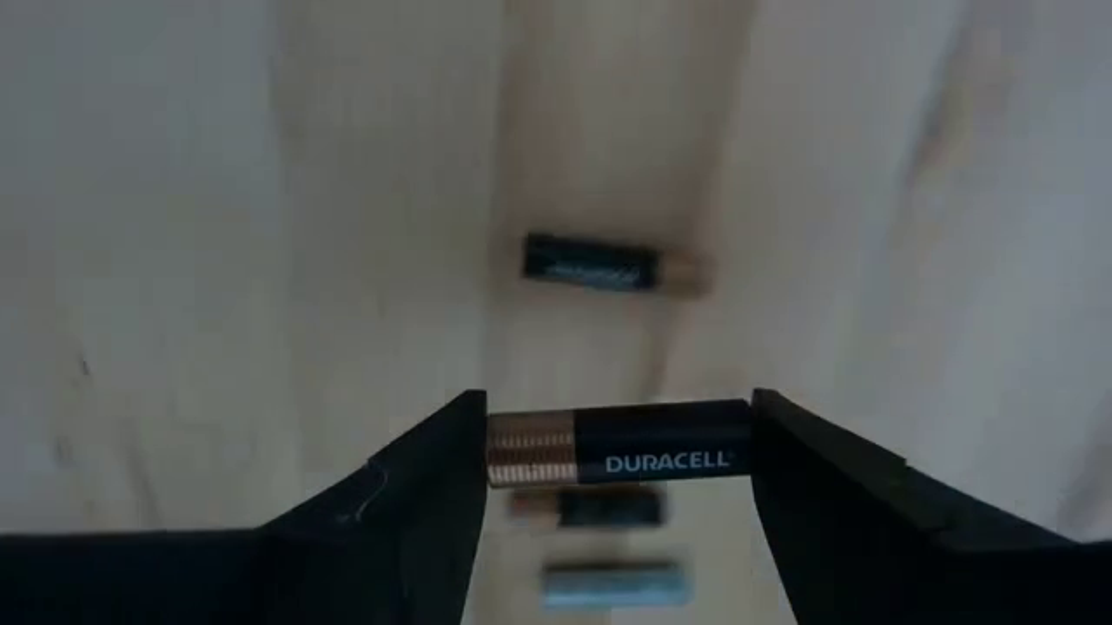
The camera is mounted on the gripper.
[request] What's the as-the-crow-flies distance from the Duracell battery @ (654, 441) to the slim blue-and-silver battery @ (584, 587), in inches?
[reply] 4.0
[request] Could you tell me the width of the Duracell battery @ (654, 441), in inches?
[reply] 0.5
[request] real length of the Duracell battery @ (654, 441), in inches?
[reply] 1.7
[request] Report the depth value at the Duracell battery @ (654, 441). Give it in inches.
[reply] 3.7
